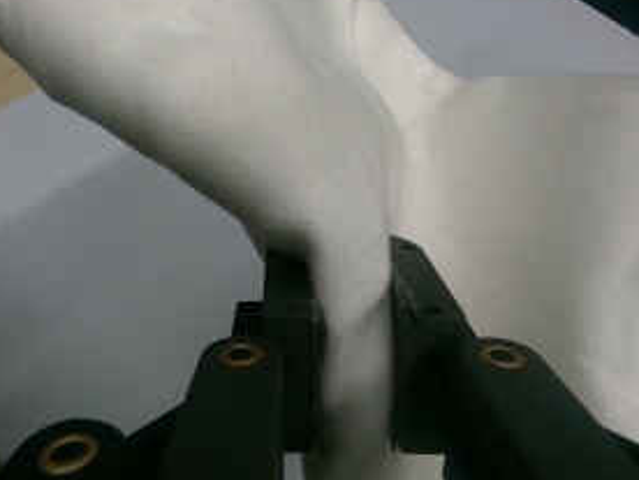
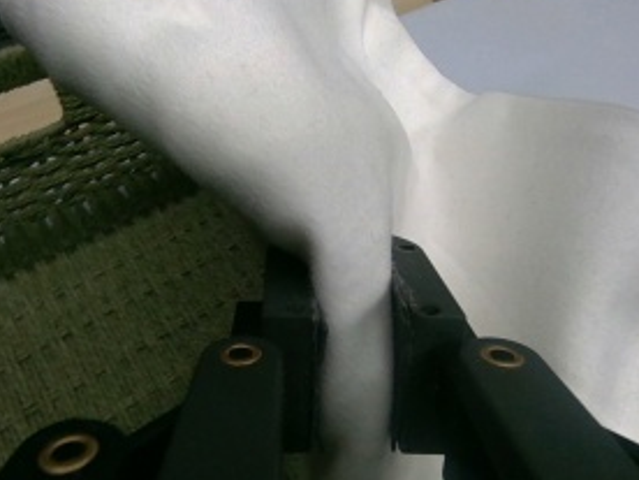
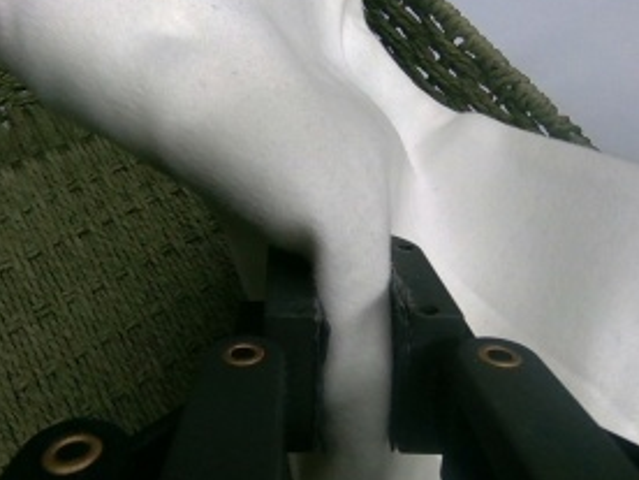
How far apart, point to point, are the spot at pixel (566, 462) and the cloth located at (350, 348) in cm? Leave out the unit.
4.0
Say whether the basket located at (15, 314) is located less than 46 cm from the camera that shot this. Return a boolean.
True
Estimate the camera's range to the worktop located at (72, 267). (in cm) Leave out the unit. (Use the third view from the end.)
27.8
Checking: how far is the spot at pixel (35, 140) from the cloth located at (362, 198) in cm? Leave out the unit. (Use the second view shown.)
24.4
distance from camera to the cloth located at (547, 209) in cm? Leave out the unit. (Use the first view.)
12.7
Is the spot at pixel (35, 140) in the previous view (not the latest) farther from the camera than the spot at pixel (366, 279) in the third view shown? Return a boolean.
True
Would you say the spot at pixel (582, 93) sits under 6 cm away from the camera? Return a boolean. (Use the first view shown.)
False
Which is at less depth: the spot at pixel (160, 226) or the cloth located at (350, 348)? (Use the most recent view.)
cloth located at (350, 348)
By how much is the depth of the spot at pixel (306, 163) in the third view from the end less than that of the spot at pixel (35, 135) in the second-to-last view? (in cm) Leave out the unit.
18.1
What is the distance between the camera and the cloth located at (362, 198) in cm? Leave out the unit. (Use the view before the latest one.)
8.8
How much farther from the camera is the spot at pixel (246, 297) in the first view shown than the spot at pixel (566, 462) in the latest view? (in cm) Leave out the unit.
23.4
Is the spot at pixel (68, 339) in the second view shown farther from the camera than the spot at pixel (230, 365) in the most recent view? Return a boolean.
True
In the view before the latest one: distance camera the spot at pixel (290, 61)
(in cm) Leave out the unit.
8.3
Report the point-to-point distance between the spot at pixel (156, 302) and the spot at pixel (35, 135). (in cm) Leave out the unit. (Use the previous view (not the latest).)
11.2
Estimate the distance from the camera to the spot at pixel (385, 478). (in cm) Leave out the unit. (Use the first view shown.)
8.6
